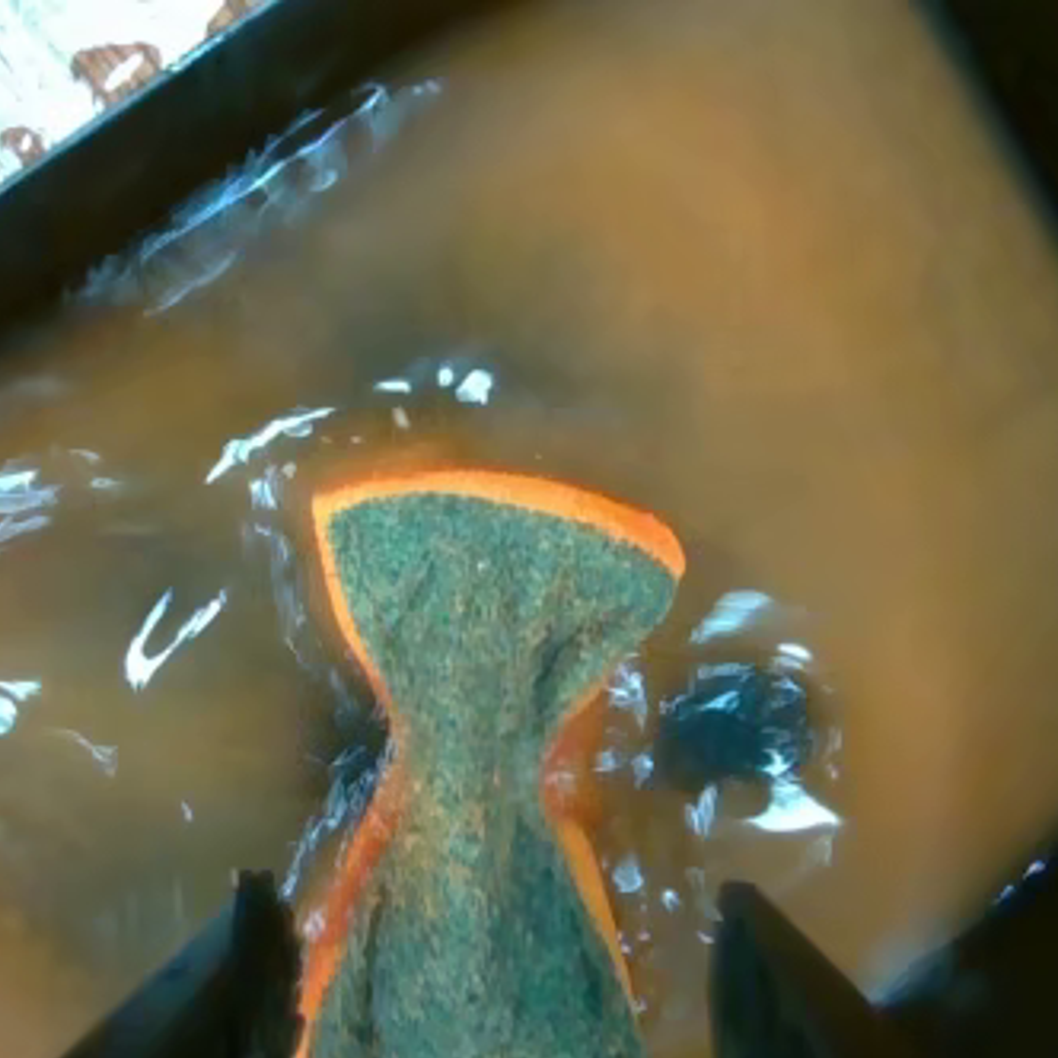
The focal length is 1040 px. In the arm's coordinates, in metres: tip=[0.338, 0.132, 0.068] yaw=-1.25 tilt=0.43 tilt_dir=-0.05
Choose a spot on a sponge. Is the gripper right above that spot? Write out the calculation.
Sponge: pixel (505, 575)
Where the gripper would land: (437, 800)
Offset right in the image ≈ 0.009 m
Offset up in the image ≈ 0.031 m
Image right, in the arm's axes = (cos(yaw), sin(yaw)) = (cos(-1.25), sin(-1.25)) = (0.315, -0.949)
Image up, in the arm's axes = (-sin(yaw), cos(yaw)) = (0.949, 0.315)
Move = offset right * image right + offset up * image up = 0.009 * (0.315, -0.949) + 0.031 * (0.949, 0.315) = (0.032, 0.001) m
New position = tip + move = (0.338, 0.132) + (0.032, 0.001) = (0.370, 0.133) m
Length of the move = sqrt(0.032^2 + 0.001^2) = 0.032 m
Lined up (within 0.02 m)? 0.032 >= 0.02, so no
